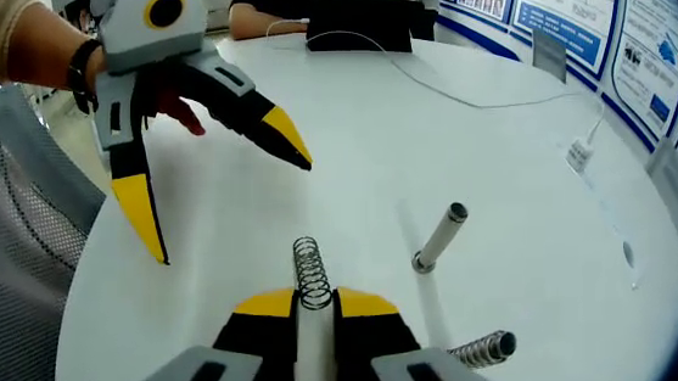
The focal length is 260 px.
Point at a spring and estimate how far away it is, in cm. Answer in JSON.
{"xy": [312, 275], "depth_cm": 14.4}
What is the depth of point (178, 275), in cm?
14.4
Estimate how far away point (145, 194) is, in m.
0.115
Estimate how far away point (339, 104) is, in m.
0.309
